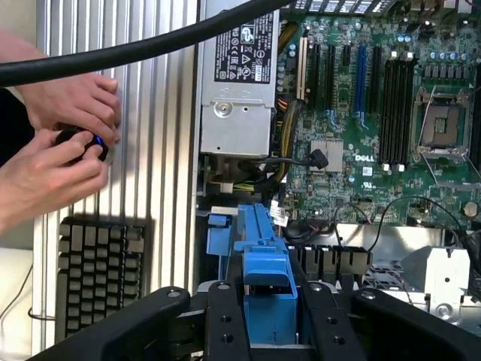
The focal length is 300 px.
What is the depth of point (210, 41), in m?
0.265
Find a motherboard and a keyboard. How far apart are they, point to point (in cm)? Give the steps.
Motherboard: at (389, 84), depth ~ 40.4 cm
Keyboard: at (101, 277), depth ~ 41.9 cm
Gap across the image ~ 48.7 cm
Depth gap = 41.9 - 40.4 = 1.5 cm
Distance = sqrt(gap across the image**2 + depth gap**2) = sqrt(48.7**2 + 1.5**2) = 48.7 cm
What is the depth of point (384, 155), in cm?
41.0
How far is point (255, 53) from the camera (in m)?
0.265
